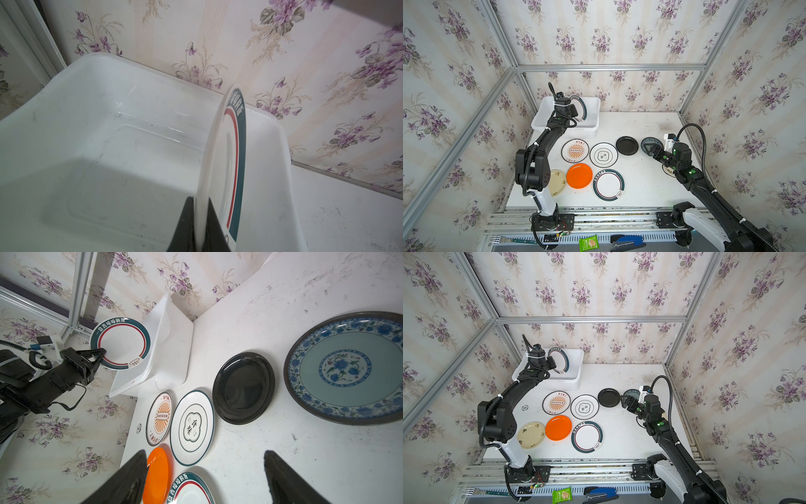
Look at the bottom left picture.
(1) Specify the displacement of the fingertips to the blue plate at column 346, row 367, resolved along the gripper's left-right, up-down and forward-back axes.
Solution: Right: 20.6 cm, up: 0.8 cm, forward: 12.1 cm
(2) The black plate at column 243, row 388: still ahead of the fingertips after they advance 9 cm in the direction they face? True or false?
Solution: True
(3) Sideways move to line up with the black plate at column 243, row 388, please.
Solution: Right: 8.9 cm
